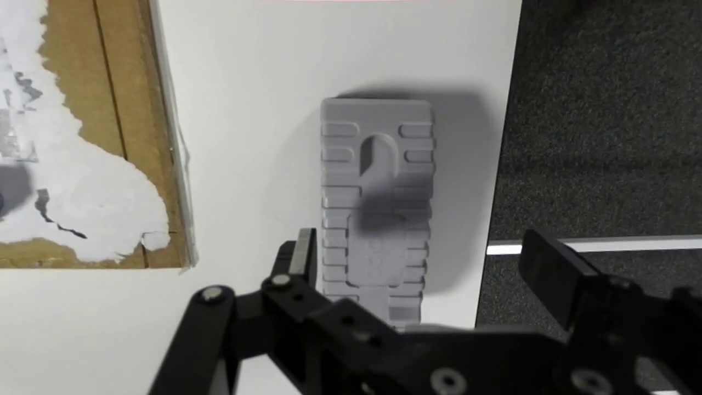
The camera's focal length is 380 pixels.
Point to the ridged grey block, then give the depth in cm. (378, 208), 18 cm
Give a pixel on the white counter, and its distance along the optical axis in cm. (241, 110), 21 cm
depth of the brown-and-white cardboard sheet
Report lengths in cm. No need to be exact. 21 cm
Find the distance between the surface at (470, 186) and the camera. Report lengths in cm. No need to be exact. 23 cm
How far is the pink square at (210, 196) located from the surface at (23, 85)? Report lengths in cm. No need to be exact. no pink square in this image
